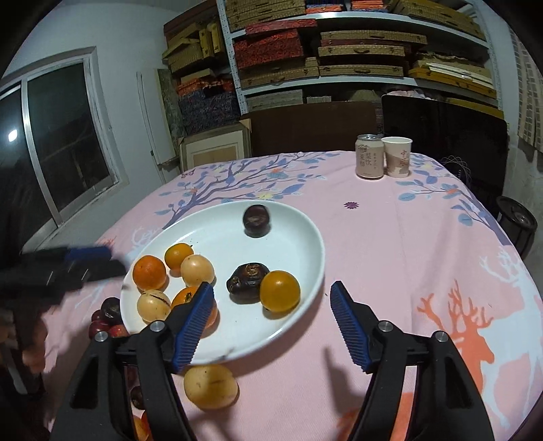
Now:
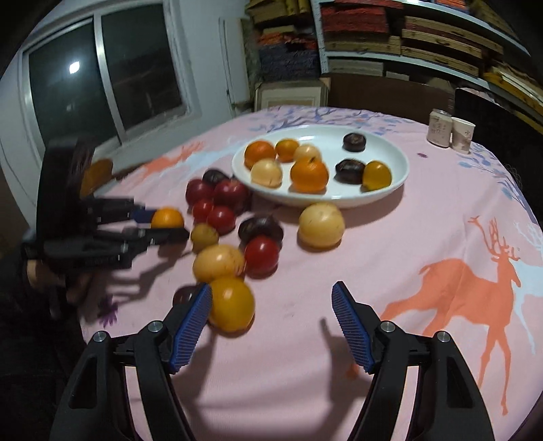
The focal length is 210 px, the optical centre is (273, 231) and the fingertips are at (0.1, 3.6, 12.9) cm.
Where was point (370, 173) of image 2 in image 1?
[268, 293]
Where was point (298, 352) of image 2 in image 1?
out of view
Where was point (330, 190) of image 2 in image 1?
[225, 318]
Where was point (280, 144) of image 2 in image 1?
[168, 253]
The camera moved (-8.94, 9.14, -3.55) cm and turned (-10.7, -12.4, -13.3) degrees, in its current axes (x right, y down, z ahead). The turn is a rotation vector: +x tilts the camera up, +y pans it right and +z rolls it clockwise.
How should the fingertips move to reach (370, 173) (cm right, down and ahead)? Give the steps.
In image 1: (268, 293)
Lens distortion: too large to triangulate
Depth by eye ≈ 21.7 cm
Right of the camera ≈ 11.2 cm
Down from the camera ≈ -6.7 cm
Offset = (right, down, depth) - fingertips = (11.2, -6.7, 21.7) - (0.1, 3.6, 12.9) = (11.1, -10.3, 8.8) cm
Would closing now pinch that exact spot? no
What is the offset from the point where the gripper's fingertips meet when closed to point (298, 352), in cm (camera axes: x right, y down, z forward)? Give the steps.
In image 1: out of view, so can't triangulate
Depth by eye ≈ 12.1 cm
Right of the camera ≈ 1.7 cm
Down from the camera ≈ 8.0 cm
Offset = (right, down, depth) - fingertips = (1.7, 8.0, 12.1) - (0.1, 3.6, 12.9) = (1.6, 4.4, -0.8) cm
Would closing now pinch that exact spot? no
